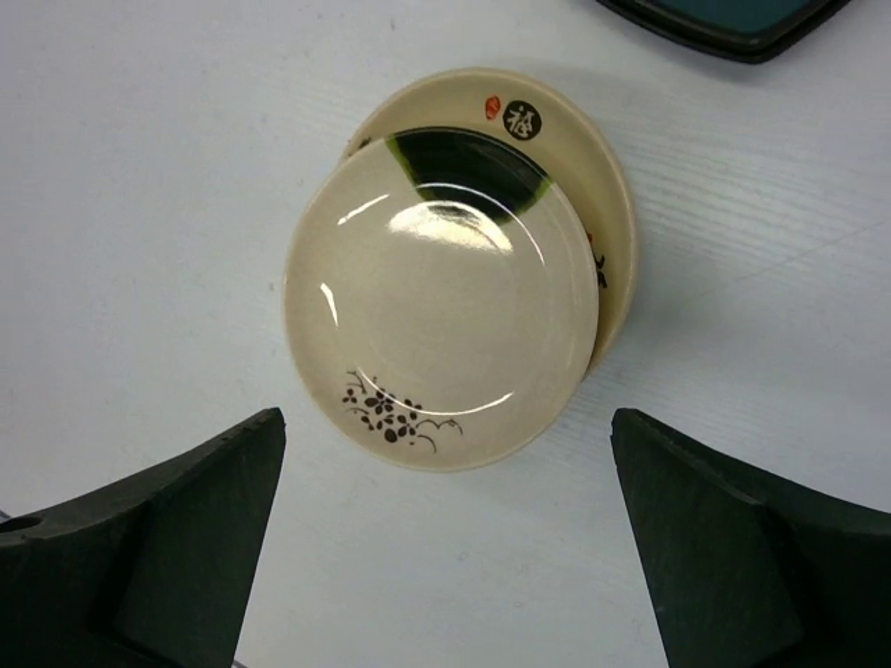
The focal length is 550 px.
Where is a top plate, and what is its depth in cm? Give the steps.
Position in the image: (439, 313)
Opposite edges: (427, 129), (453, 469)
Span in the image = √((453 − 427)² + (469 − 129)²) = 341 px
Physical span ≈ 14.9 cm
Distance = focal length × physical span ÷ span in the image = 550 × 14.9 ÷ 341 = 24.0 cm
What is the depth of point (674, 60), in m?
0.231
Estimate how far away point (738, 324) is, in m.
0.238
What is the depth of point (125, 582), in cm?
7.7
